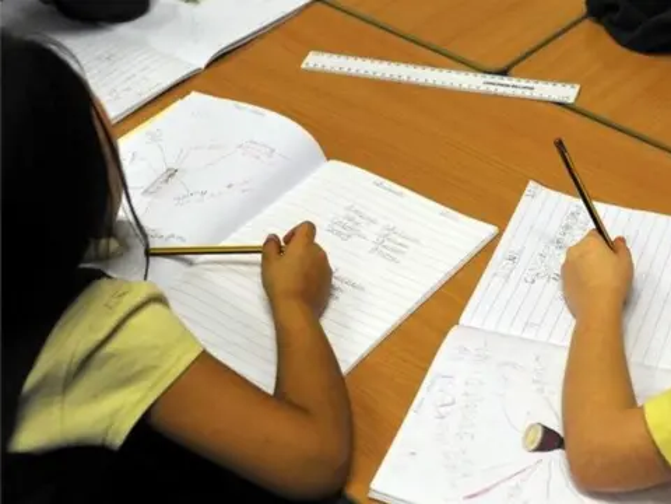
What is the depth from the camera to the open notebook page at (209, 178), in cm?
114.0
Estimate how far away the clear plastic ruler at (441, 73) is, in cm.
125.9
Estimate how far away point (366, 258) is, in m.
1.020
